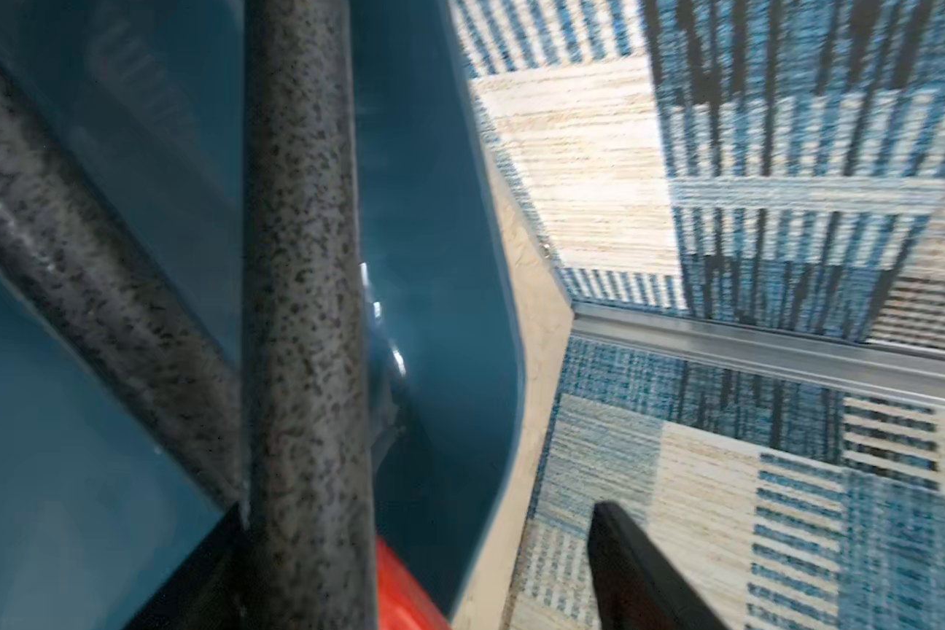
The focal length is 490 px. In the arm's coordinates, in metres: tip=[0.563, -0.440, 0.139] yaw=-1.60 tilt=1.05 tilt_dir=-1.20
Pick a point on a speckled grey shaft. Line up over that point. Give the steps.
Speckled grey shaft: pixel (2, 198)
Spot straight below the gripper: (131, 394)
Gap right in the image ~ -0.043 m
Gap up in the image ~ 0.061 m
Image right, in the arm's axes = (cos(yaw), sin(yaw)) = (cos(-1.60), sin(-1.60)) = (-0.029, -1.000)
Image up, in the arm's axes = (-sin(yaw), cos(yaw)) = (1.000, -0.029)
Move = gap right * image right + gap up * image up = -0.043 * (-0.029, -1.000) + 0.061 * (1.000, -0.029) = (0.062, 0.041) m
Target = tip + move = (0.563, -0.440) + (0.062, 0.041) = (0.625, -0.399) m
Distance to move = sqrt(0.062**2 + 0.041**2) = 0.074 m
Lined up to begin with (within 0.02 m)? 0.074 >= 0.02, so no
